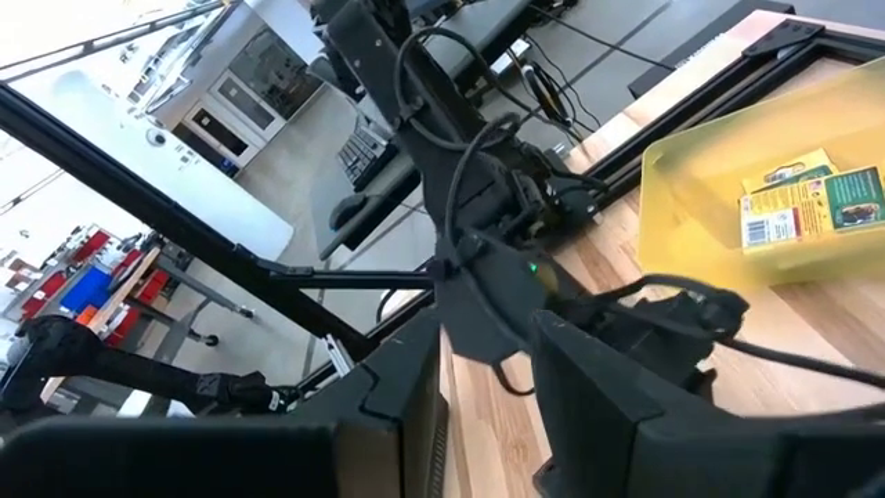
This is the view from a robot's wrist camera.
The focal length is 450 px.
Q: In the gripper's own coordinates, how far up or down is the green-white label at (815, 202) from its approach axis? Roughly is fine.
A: Down 0.04 m.
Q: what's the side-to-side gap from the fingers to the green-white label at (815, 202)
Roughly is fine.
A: Right 0.31 m.
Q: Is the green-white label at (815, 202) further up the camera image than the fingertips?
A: Yes.
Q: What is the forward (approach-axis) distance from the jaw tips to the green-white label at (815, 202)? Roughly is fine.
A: 0.28 m.
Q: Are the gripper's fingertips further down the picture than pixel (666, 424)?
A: No.
